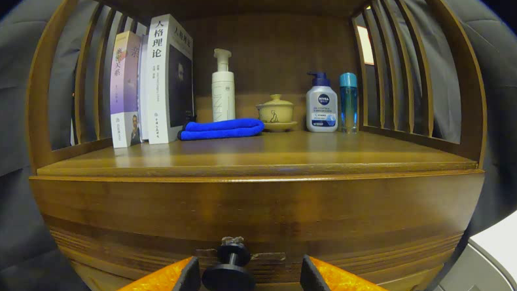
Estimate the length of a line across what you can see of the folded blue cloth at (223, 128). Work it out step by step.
Actual span: about 13.6 cm
Endpoints: (181, 132), (264, 126)
Span in the image = sqrt((264 - 181)^2 + (132 - 126)^2) = 83 px
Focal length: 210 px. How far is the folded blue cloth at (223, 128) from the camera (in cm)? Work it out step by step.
Depth = focal length * actual span / span in the image = 210 * 13.6 / 83 = 34.4 cm
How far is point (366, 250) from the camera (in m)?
0.170
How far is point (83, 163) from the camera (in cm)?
20.0
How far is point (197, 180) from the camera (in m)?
0.156
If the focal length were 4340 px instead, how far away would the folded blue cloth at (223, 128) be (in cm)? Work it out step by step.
Depth = focal length * actual span / span in the image = 4340 * 13.6 / 83 = 711.1 cm
